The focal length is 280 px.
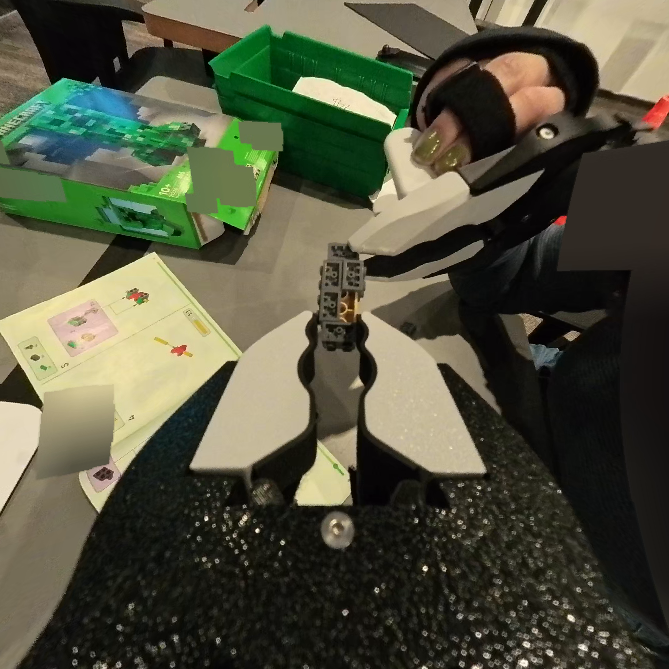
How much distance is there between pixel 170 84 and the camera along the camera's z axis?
59.2 cm

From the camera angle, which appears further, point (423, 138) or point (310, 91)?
point (310, 91)

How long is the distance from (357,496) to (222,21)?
89.5 cm

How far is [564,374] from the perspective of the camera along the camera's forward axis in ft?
1.138

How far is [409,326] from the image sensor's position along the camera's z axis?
1.277ft

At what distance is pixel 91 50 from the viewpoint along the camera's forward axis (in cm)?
73.8

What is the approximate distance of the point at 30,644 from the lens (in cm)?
20.4

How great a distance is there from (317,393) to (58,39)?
1208 millimetres

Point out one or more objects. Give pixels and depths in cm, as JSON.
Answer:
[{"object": "open instruction booklet", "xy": [119, 347], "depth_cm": 31.5}, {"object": "green box", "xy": [108, 174], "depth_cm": 33.7}]

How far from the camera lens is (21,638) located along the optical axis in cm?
20.5

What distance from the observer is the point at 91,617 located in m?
0.041

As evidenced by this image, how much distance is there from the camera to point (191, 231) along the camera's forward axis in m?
0.370

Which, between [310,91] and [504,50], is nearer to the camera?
[504,50]

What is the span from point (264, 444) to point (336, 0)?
1.197 metres

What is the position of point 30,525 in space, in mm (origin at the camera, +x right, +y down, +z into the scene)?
(-254, 160, 235)

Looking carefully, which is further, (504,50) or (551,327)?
(551,327)

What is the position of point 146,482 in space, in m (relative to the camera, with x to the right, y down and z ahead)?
(-0.040, 0.032, 0.060)

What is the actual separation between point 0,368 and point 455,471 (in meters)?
0.433
